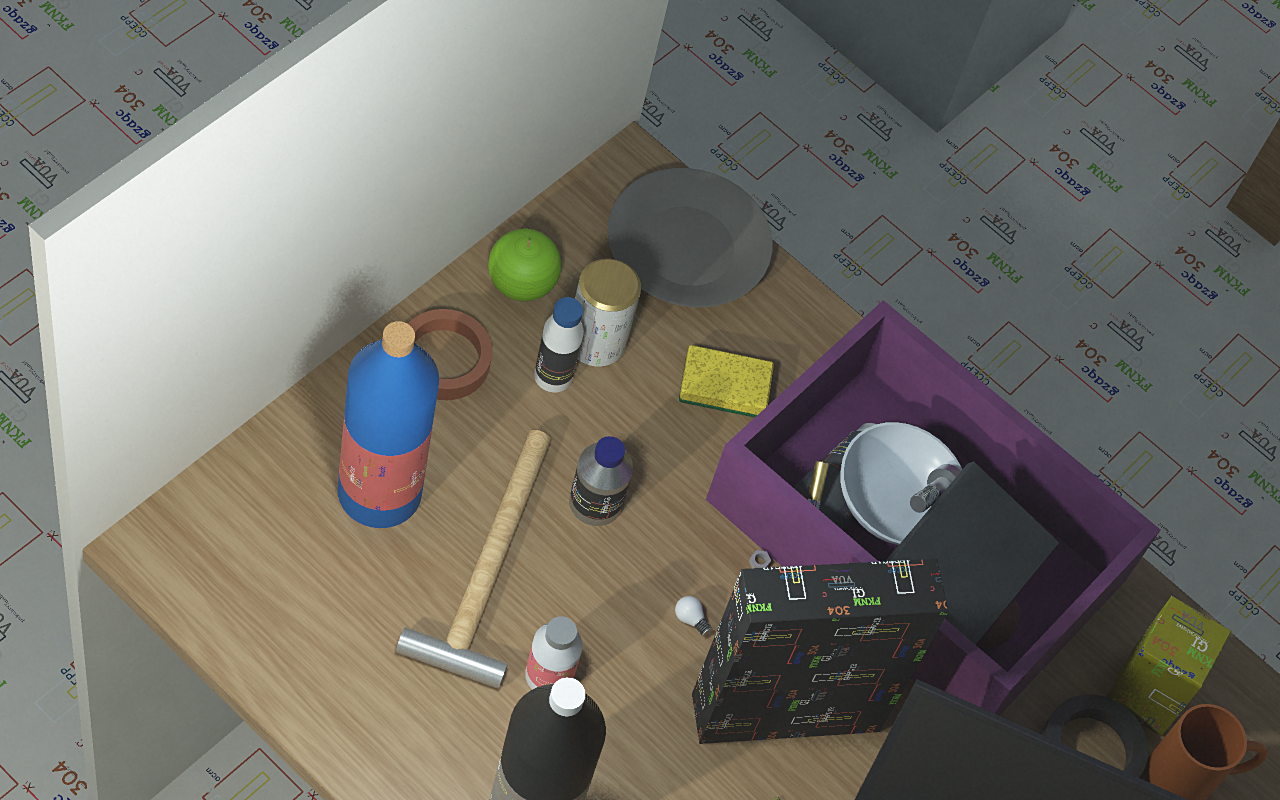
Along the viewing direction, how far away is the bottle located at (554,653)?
2.53 metres

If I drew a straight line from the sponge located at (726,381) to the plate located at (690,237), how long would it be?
0.20 metres

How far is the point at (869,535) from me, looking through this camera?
2.74 metres

